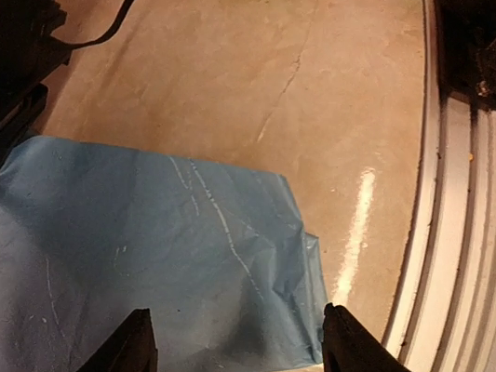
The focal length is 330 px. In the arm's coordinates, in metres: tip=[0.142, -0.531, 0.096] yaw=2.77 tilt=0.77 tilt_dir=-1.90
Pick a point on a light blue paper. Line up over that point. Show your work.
Light blue paper: at (86, 234)
Going straight down, the gripper lands at: (244, 297)
Error right in the picture ≈ -0.099 m
Error up in the picture ≈ 0.037 m
Picture right, in the arm's axes = (cos(yaw), sin(yaw)) = (cos(2.77), sin(2.77)) = (-0.932, 0.363)
Picture up, in the arm's axes = (-sin(yaw), cos(yaw)) = (-0.363, -0.932)
Move = error right × picture right + error up × picture up = -0.099 × (-0.932, 0.363) + 0.037 × (-0.363, -0.932) = (0.079, -0.070) m
Target = tip + move = (0.142, -0.531) + (0.079, -0.070) = (0.221, -0.601) m
Length of the move = √(0.079² + (-0.070)²) = 0.106 m
Lined up to begin with (within 0.02 m)? 0.106 ≥ 0.02, so no
